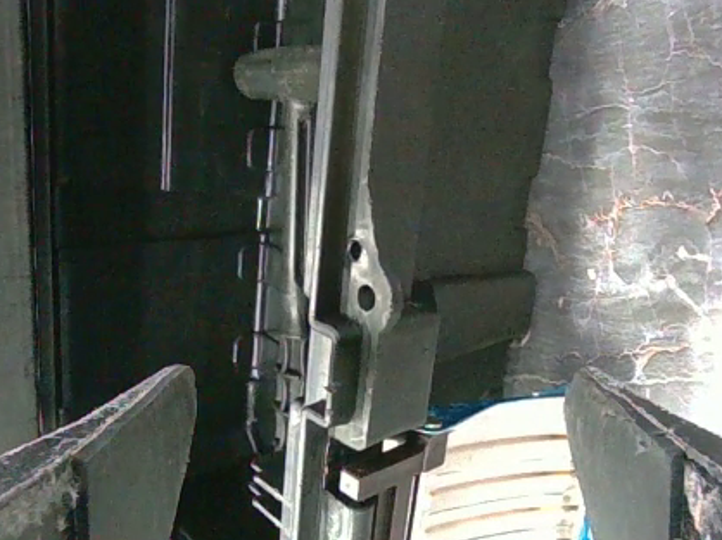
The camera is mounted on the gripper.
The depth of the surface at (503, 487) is 193 millimetres.
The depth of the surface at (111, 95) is 256 millimetres.
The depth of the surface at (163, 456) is 127 millimetres.
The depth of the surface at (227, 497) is 323 millimetres.
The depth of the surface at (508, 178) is 226 millimetres.
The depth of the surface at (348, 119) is 146 millimetres.
